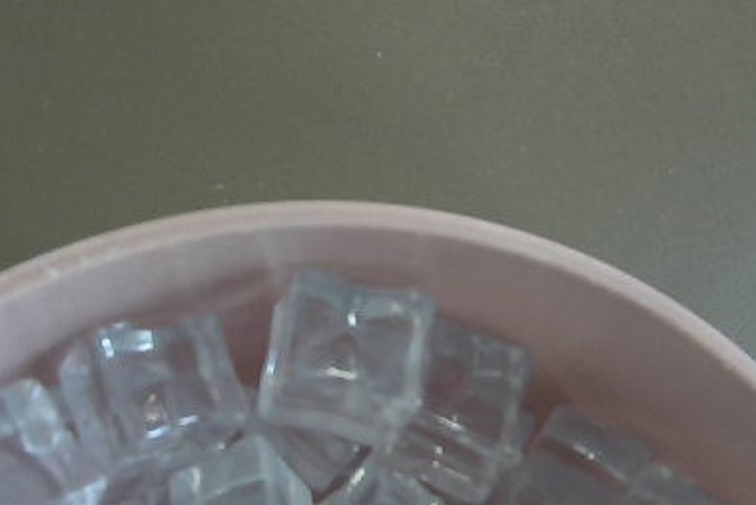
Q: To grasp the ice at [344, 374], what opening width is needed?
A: ~0.026m.
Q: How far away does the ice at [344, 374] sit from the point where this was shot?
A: ~0.152m.
